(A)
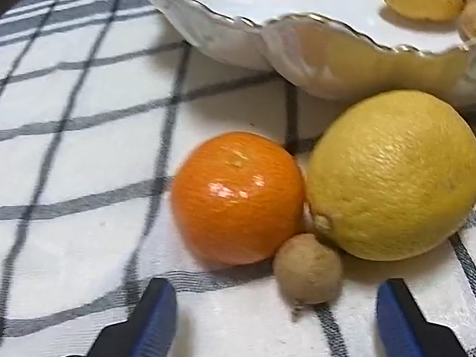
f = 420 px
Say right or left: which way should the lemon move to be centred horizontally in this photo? Left.
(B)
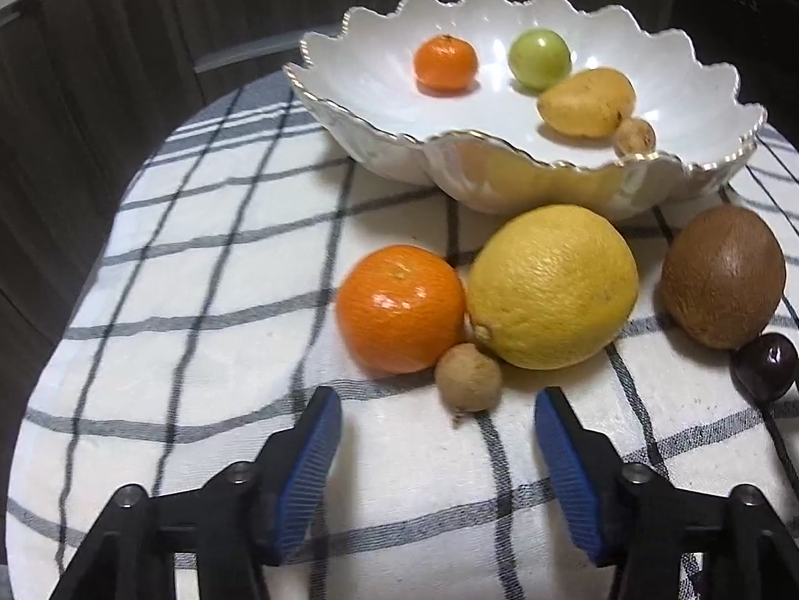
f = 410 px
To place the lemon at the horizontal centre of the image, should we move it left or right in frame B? Left.
